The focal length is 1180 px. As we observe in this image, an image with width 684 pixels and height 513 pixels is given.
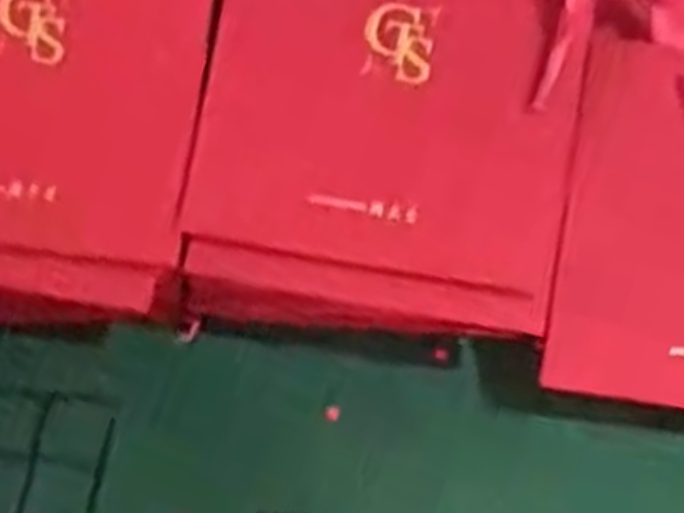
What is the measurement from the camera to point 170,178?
46.1 cm

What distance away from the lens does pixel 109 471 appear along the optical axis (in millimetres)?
472

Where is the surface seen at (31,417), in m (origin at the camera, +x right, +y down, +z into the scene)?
(-0.126, 0.066, 0.480)

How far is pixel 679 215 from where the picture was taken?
1.505ft

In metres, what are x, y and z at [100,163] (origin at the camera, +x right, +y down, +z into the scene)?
(-0.093, -0.035, 0.460)

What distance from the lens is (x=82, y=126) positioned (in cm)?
46.2

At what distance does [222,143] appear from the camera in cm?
46.4

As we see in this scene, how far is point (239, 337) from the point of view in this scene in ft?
1.61

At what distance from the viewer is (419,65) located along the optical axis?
46.3 cm

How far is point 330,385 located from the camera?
1.596 ft

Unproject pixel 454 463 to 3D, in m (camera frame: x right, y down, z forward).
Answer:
(0.047, 0.086, 0.486)

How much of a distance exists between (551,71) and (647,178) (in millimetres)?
56

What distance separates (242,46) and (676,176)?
0.18 meters

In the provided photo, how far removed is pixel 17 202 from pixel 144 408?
0.321 feet

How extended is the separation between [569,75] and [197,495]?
219 millimetres

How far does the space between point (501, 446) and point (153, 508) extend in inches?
5.70

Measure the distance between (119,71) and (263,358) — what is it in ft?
0.42

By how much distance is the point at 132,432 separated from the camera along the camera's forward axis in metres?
0.48
